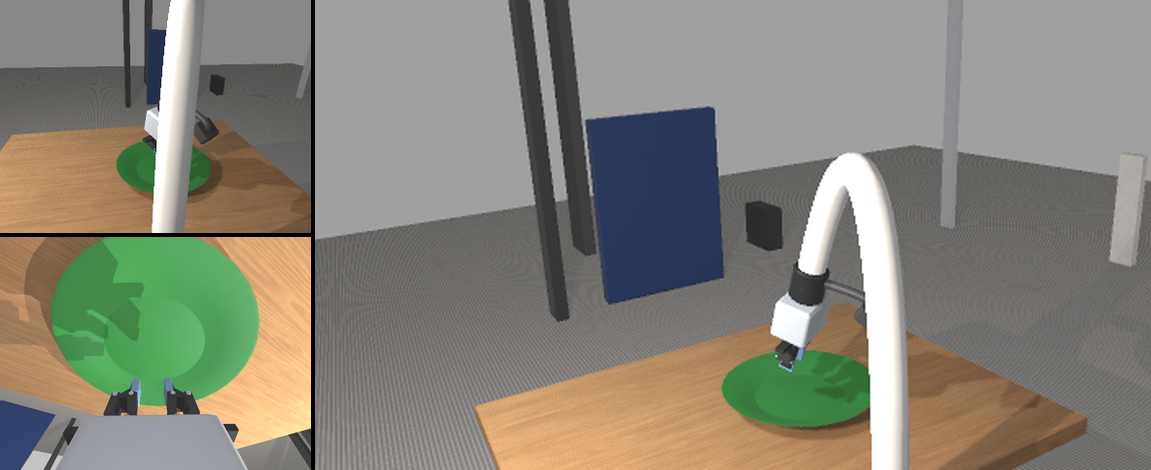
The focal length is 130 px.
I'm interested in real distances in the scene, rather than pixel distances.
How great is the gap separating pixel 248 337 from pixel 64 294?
0.663 ft

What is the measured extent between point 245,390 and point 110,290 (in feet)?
0.90

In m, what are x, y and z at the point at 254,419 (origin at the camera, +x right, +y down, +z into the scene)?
(0.235, 0.157, 0.312)

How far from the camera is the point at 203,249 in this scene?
0.335ft

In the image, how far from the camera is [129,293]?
0.14m

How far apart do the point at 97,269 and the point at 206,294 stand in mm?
106

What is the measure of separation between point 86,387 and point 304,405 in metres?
0.44

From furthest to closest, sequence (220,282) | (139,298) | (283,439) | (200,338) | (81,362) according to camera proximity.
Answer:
1. (283,439)
2. (81,362)
3. (200,338)
4. (139,298)
5. (220,282)

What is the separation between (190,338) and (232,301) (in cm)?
6.4

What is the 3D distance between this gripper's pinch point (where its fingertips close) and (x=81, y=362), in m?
0.12

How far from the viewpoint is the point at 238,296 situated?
0.409 ft

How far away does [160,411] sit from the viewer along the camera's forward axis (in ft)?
1.02

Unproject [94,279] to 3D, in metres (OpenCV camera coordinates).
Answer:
(-0.059, -0.071, 0.127)

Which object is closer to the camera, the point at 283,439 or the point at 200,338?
the point at 200,338

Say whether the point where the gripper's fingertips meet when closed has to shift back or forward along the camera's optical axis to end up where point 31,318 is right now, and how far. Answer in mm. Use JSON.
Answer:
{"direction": "forward", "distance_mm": 22}

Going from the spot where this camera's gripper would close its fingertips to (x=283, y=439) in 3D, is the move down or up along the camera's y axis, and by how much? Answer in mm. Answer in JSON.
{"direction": "down", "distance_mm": 1162}

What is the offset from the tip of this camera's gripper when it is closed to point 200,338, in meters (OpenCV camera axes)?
(0.064, -0.058, 0.021)

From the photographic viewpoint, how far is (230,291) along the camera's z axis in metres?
0.12

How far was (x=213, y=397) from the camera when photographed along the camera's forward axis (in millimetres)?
266

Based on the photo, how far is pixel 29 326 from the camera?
184mm

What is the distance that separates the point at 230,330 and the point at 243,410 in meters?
0.23

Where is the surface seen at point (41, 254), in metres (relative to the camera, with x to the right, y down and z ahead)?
(-0.113, -0.098, 0.131)

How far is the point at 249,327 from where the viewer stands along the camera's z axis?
0.14m

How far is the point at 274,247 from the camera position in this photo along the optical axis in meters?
0.12

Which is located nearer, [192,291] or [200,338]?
[192,291]

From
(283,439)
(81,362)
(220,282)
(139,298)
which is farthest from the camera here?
(283,439)
